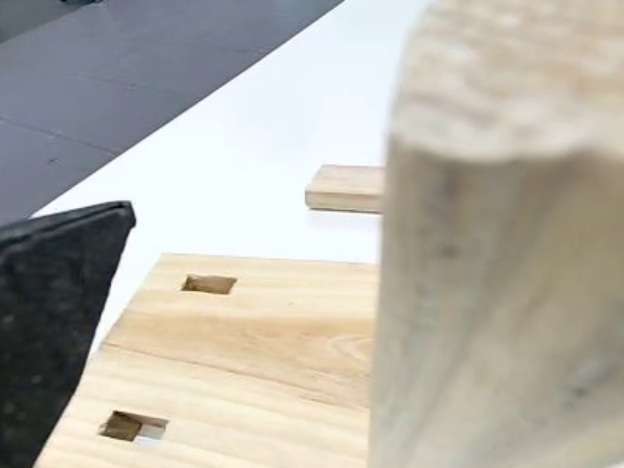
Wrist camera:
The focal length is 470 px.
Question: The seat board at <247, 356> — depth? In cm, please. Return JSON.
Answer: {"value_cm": 27.6}

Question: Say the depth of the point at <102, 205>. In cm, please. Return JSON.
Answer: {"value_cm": 9.2}

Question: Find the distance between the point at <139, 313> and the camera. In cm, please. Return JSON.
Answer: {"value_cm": 32.2}

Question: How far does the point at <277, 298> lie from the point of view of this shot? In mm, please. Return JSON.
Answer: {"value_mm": 303}

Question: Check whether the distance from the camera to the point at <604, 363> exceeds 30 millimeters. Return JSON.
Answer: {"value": true}

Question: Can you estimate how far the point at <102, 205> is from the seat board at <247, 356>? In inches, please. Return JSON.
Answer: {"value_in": 7.8}

